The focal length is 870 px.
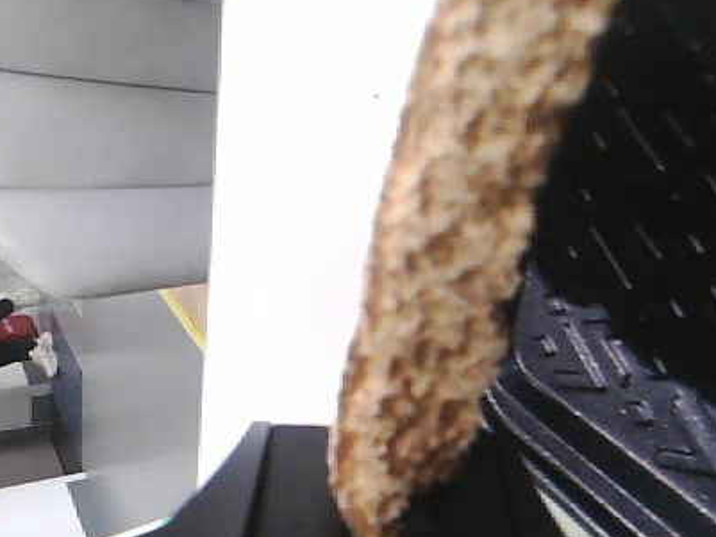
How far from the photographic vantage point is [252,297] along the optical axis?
530 millimetres

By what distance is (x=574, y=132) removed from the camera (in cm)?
20.0

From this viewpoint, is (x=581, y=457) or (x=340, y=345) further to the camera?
(x=340, y=345)

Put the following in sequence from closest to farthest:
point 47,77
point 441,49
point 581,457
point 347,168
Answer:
point 441,49, point 581,457, point 347,168, point 47,77

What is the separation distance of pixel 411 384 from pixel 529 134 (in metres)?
0.028

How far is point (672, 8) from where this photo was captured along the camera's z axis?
0.172 m

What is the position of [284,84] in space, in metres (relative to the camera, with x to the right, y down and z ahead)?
(-0.039, -0.098, 0.470)

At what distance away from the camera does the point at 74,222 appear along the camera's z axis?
3.568ft

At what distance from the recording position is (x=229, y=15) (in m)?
0.534

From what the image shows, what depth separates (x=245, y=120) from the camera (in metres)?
0.524

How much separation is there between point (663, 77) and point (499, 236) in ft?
0.348

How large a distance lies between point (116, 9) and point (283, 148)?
0.652 meters

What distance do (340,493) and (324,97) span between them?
1.156ft

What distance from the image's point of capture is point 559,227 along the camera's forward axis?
0.676ft

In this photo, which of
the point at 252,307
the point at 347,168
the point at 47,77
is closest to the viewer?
the point at 347,168

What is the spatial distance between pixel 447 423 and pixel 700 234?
0.097m

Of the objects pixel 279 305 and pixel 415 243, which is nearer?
pixel 415 243

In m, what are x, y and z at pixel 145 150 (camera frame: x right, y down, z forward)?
(-0.271, -0.150, 1.133)

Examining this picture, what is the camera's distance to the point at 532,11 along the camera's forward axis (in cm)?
7.9

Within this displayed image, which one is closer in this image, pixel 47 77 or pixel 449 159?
pixel 449 159

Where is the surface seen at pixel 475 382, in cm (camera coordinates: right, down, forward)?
(1.2, 1.2, 9.2)

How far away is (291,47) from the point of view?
0.461 m
